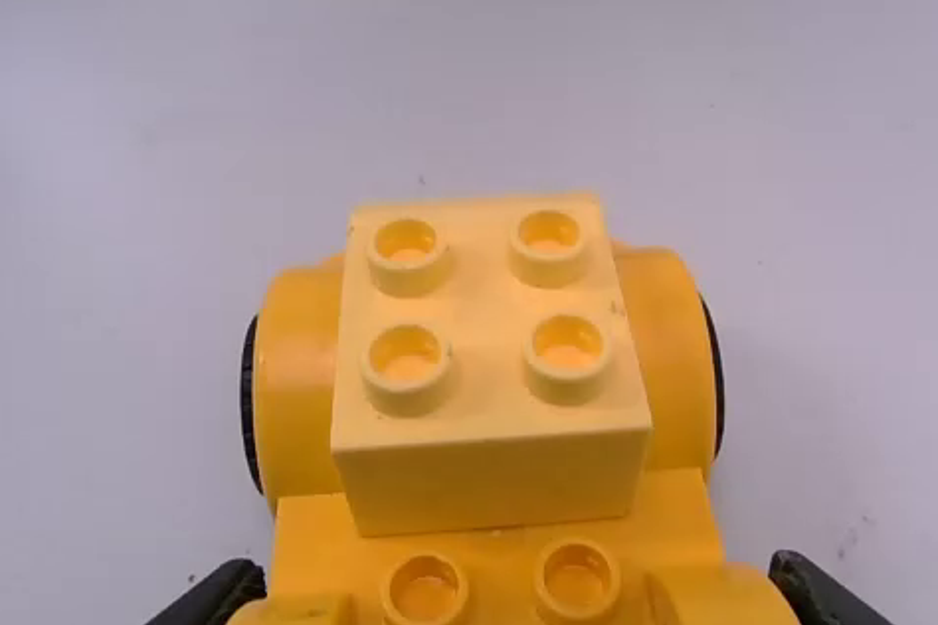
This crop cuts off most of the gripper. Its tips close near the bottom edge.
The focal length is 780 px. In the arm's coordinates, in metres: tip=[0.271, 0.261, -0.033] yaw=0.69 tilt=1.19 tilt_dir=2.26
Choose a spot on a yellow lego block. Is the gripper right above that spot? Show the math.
Yellow lego block: pixel (493, 408)
Going straight down, the gripper lands at: (512, 602)
Gap right in the picture ≈ -0.001 m
Gap up in the picture ≈ 0.008 m
Picture right, in the arm's axes = (cos(yaw), sin(yaw)) = (cos(0.69), sin(0.69)) = (0.771, 0.637)
Picture up, in the arm's axes = (-sin(yaw), cos(yaw)) = (-0.637, 0.771)
Move = gap right × picture right + gap up × picture up = -0.001 × (0.771, 0.637) + 0.008 × (-0.637, 0.771) = (-0.006, 0.006) m
New position = tip + move = (0.271, 0.261) + (-0.006, 0.006) = (0.265, 0.267) m
Length of the move = √((-0.006)² + 0.006²) = 0.008 m
Lined up (within 0.02 m)? 0.008 < 0.02, so yes
